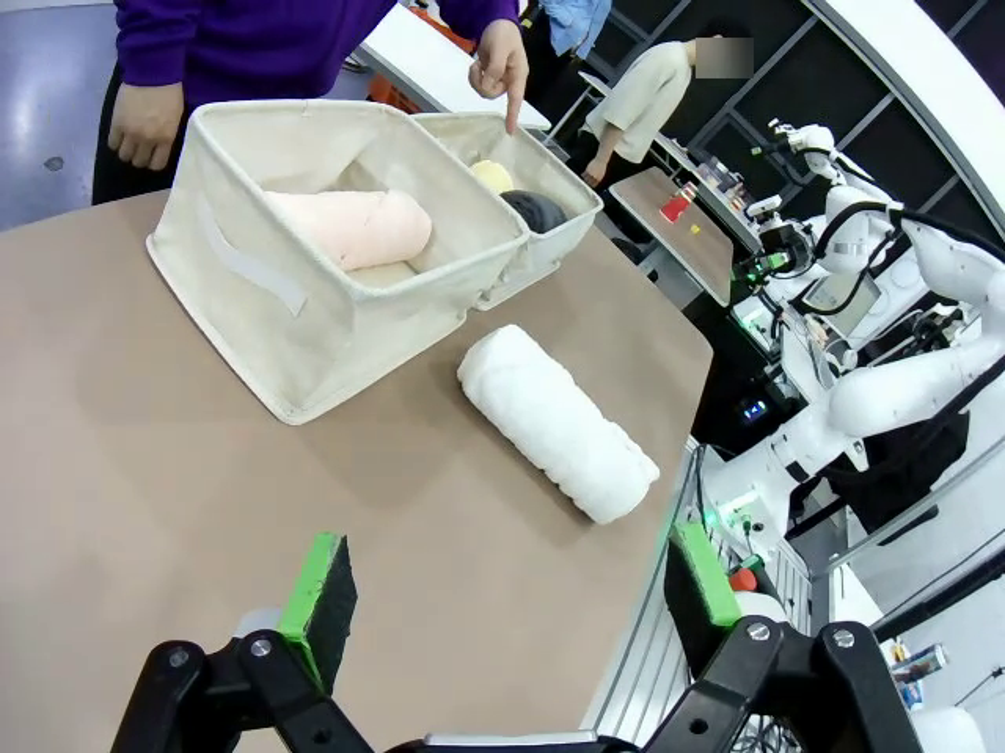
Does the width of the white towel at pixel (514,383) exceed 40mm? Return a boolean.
true
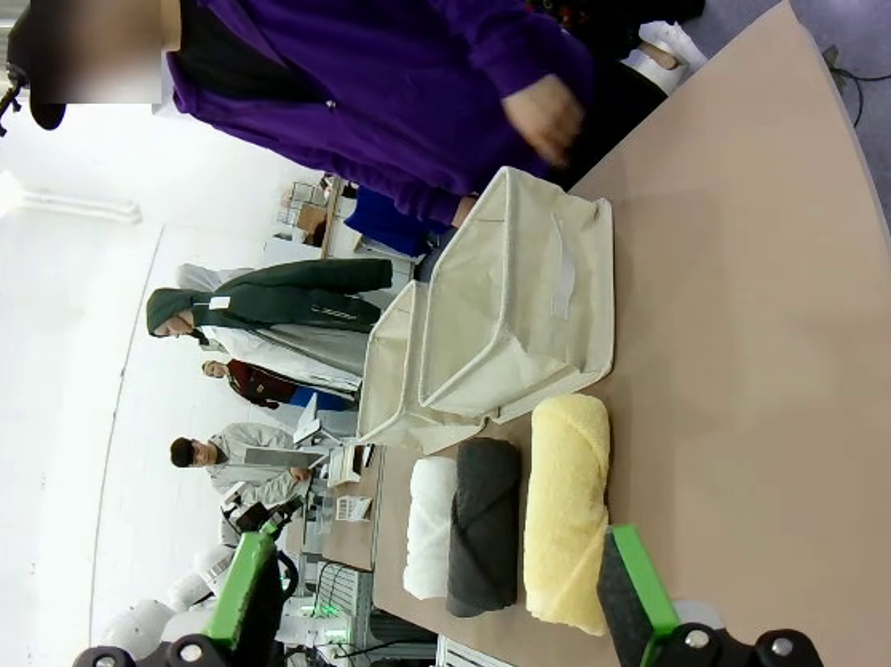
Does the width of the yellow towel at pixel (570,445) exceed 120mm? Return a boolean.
false
